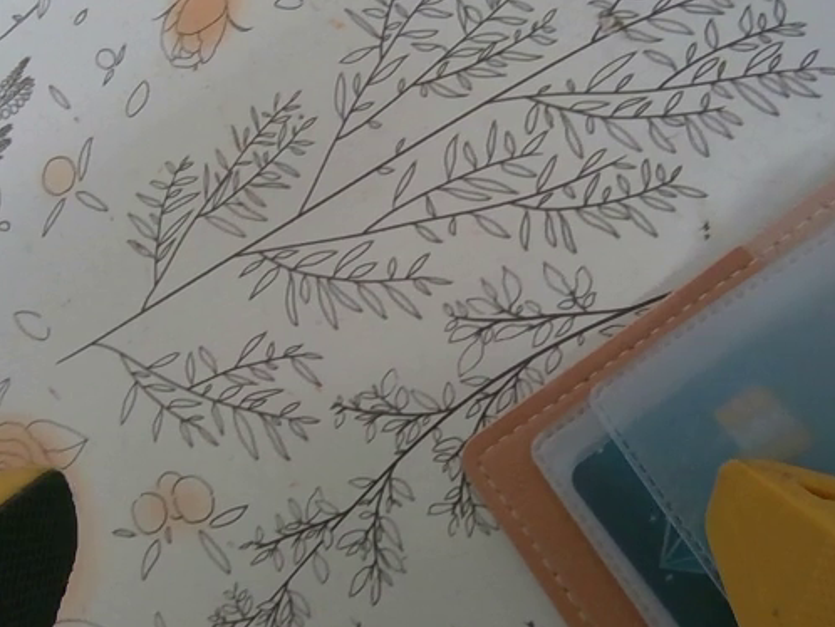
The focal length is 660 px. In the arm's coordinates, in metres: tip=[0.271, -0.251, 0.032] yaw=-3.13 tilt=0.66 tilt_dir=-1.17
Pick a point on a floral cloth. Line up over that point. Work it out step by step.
Floral cloth: at (349, 185)
Going straight down, the gripper lands at: (429, 469)
Gap right in the image ≈ -0.013 m
Gap up in the image ≈ 0.052 m
Image right, in the arm's axes = (cos(yaw), sin(yaw)) = (cos(-3.13), sin(-3.13)) = (-1.000, -0.012)
Image up, in the arm's axes = (-sin(yaw), cos(yaw)) = (0.012, -1.000)
Move = gap right · image right + gap up · image up = -0.013 · (-1.000, -0.012) + 0.052 · (0.012, -1.000) = (0.014, -0.052) m
New position = tip + move = (0.271, -0.251) + (0.014, -0.052) = (0.285, -0.303) m
Distance to move = √(0.014² + (-0.052)²) = 0.054 m
Lined up before moving (within 0.02 m)? 0.054 ≥ 0.02, so no
